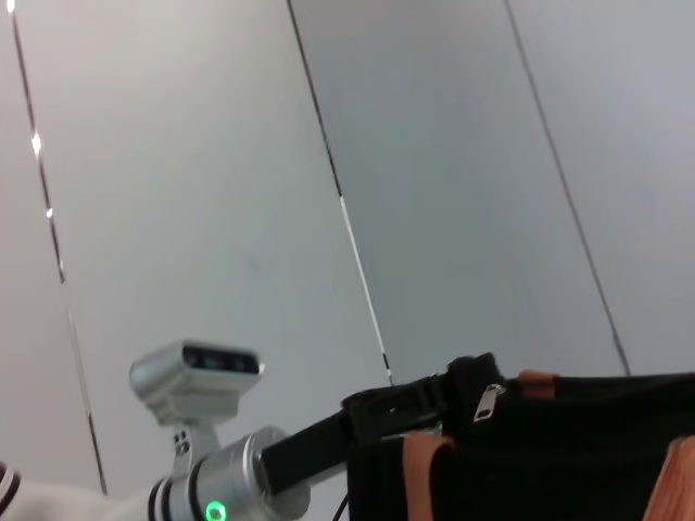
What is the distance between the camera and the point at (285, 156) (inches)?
38.8
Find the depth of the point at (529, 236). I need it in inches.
27.9
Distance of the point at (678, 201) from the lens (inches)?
22.3
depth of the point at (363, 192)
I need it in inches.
37.8
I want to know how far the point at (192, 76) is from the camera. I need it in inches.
37.7
